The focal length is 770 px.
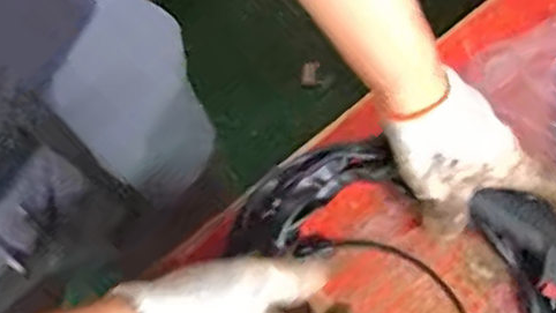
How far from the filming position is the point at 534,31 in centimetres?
64.7

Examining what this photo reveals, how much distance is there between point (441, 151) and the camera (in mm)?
510

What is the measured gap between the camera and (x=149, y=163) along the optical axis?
610 millimetres

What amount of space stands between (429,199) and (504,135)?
0.071m

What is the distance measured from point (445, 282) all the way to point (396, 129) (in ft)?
0.501

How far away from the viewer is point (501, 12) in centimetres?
66.9

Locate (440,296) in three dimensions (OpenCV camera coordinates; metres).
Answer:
(0.127, 0.109, 0.596)

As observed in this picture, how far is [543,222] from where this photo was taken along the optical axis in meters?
0.561

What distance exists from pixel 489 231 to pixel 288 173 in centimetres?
16.2

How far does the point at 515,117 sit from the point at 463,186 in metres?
0.099

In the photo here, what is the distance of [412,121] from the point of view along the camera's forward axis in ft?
1.661

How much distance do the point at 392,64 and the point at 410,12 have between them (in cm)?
3.4

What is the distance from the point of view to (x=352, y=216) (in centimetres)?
62.5

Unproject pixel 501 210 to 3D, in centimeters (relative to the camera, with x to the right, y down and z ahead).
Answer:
(17.0, 4.2, 57.3)

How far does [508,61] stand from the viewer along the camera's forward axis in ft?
2.105

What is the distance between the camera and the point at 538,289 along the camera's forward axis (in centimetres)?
56.8

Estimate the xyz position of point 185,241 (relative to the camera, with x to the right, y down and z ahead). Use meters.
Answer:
(-0.066, 0.063, 0.596)

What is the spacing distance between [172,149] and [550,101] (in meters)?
0.297
